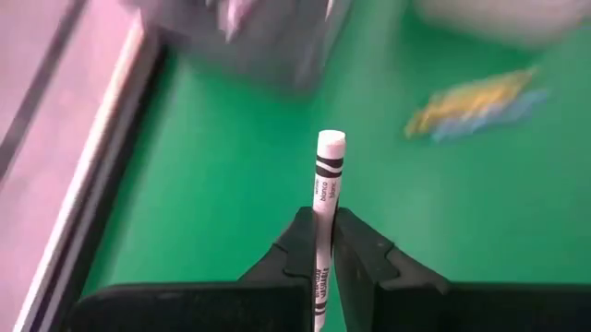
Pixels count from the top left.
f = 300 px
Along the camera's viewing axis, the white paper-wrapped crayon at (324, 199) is 9.6 cm out.
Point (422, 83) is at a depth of 23.0 cm.
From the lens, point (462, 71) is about 22.9 cm away.
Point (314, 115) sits 23.2 cm from the camera.
